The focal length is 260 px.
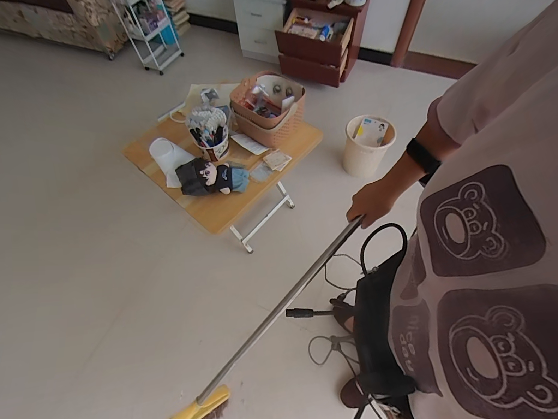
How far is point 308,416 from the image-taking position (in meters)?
1.009

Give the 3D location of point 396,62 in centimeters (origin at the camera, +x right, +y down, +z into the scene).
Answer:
(90.6, -113.8, 203.9)

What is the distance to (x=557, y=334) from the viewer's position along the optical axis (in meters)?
0.146

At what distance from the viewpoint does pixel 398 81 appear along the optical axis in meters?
1.859

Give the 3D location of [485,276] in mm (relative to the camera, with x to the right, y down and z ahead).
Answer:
(150, 49, 191)

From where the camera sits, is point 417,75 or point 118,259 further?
point 417,75

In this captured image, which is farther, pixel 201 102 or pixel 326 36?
pixel 326 36

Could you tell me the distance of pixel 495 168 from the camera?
0.654 feet

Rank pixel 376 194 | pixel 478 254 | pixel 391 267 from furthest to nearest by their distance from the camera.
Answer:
pixel 376 194
pixel 391 267
pixel 478 254

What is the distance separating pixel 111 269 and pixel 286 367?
1061 mm

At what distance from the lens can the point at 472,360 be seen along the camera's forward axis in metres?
0.169

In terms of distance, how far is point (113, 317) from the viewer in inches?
52.70

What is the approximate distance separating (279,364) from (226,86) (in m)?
1.168

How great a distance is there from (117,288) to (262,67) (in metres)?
2.128

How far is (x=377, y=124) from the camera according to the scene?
136.4 cm

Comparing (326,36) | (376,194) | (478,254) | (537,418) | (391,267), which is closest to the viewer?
(537,418)

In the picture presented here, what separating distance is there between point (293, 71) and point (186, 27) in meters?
0.905

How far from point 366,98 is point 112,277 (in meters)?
1.973

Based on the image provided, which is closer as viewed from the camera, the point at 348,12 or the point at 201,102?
the point at 201,102

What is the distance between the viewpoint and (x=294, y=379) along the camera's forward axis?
1059 millimetres

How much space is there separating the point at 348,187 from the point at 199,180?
0.957 m

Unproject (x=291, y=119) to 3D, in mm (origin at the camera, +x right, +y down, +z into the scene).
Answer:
(46, -328, 961)

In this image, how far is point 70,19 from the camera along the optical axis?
1.477 m
